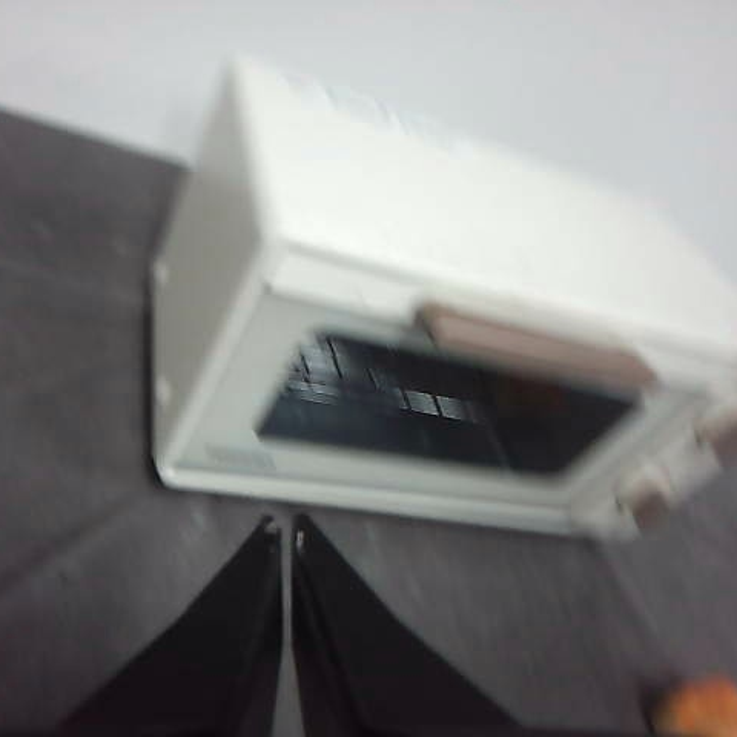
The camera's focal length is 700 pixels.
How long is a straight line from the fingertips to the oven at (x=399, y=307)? 19.6 cm
